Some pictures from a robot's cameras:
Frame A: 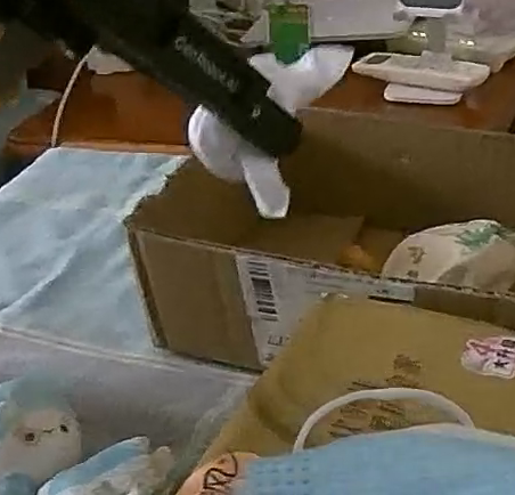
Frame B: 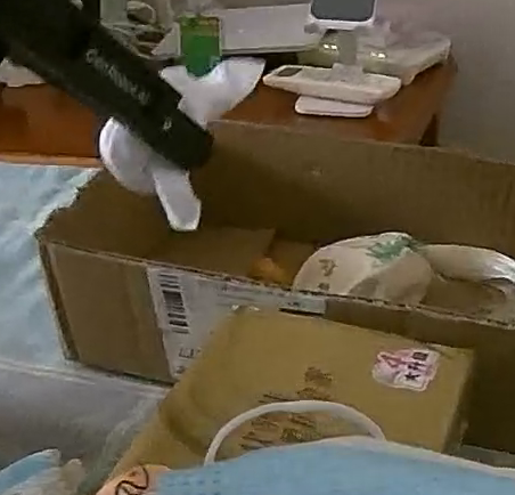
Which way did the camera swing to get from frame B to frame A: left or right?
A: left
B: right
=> A
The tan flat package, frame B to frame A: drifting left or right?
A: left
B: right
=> B
